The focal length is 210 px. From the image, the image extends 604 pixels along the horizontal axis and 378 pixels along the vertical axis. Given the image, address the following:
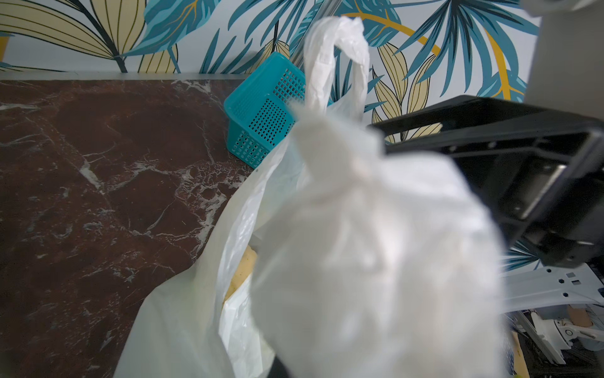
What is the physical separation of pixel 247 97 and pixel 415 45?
1.636ft

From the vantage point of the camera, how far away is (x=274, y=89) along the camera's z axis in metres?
0.641

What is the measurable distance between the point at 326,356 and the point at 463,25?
2.459 ft

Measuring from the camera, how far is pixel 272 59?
0.547 metres

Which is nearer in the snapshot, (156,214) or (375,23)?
(156,214)

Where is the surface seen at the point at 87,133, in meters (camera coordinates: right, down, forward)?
(-0.317, -0.076, 0.312)

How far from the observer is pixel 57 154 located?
280 mm

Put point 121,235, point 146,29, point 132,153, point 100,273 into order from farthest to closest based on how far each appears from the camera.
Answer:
1. point 146,29
2. point 132,153
3. point 121,235
4. point 100,273

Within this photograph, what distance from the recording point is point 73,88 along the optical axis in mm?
330

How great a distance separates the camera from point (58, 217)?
0.831ft

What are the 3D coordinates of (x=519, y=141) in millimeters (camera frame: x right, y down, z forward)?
(100, -20, 97)

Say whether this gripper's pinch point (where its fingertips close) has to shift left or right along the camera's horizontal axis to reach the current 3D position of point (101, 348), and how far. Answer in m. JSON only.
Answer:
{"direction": "left", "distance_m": 0.214}

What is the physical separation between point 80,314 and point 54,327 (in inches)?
0.73

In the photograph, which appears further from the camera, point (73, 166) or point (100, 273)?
point (73, 166)

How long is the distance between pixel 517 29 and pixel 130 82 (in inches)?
32.89

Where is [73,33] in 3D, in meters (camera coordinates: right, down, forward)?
(-0.351, -0.223, 0.325)

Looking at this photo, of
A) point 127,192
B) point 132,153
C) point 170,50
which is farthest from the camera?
point 170,50

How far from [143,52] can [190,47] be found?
97 mm

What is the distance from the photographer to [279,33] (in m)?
0.638

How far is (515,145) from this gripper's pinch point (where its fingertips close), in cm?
12.1

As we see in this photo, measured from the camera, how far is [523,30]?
0.480m

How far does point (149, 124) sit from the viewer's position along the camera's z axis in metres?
0.378

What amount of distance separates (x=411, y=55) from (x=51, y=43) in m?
0.765

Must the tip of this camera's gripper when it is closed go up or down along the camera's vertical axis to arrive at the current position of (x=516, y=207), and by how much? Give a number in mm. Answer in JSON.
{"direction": "up", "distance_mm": 42}

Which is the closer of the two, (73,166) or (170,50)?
(73,166)

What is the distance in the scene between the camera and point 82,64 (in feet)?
1.186

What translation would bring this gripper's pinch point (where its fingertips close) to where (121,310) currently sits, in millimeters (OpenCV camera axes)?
(-212, 84, 153)
